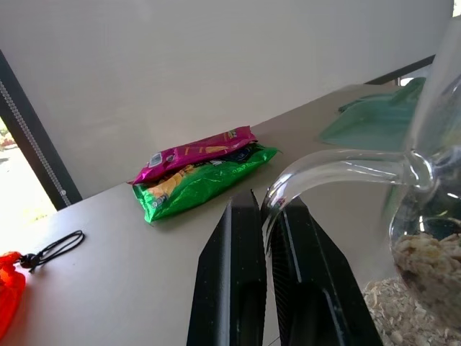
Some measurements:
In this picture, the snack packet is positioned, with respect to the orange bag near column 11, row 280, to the right.
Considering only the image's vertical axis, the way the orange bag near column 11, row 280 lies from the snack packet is down.
